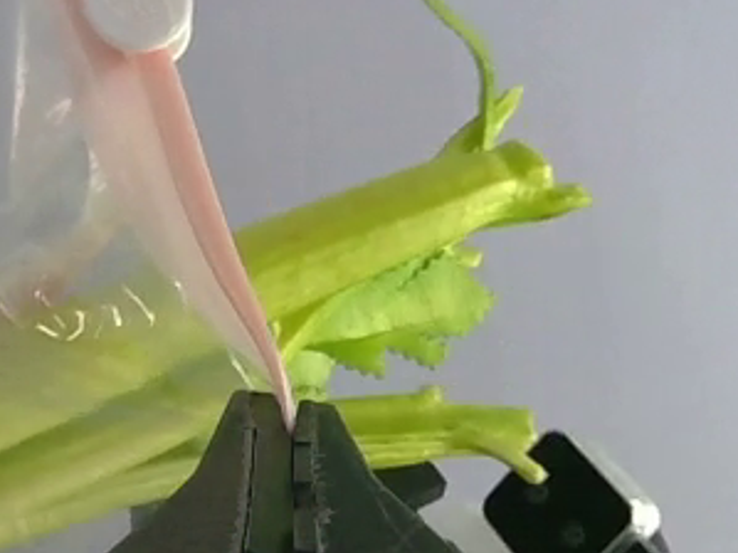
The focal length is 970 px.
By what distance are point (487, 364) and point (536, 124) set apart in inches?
7.89

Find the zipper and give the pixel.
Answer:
(178, 188)

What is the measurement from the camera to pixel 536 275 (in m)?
0.810

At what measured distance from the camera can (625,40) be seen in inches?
31.20

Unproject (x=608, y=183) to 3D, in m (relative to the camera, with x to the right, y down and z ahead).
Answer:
(0.194, -0.075, 0.804)

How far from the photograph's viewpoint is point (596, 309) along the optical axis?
0.815 meters

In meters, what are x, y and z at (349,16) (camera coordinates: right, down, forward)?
(-0.017, -0.210, 0.785)

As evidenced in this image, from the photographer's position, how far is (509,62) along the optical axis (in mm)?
792

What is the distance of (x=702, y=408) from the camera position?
826 mm

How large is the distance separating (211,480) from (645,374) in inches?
29.95

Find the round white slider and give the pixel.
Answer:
(134,3)

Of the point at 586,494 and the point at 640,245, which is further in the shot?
the point at 640,245

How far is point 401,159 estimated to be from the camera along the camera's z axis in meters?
0.798

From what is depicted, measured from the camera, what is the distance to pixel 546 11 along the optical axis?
2.586ft

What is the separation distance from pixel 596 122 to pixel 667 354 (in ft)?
0.660

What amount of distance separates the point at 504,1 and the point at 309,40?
159 mm

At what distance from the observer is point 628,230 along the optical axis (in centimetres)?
80.9
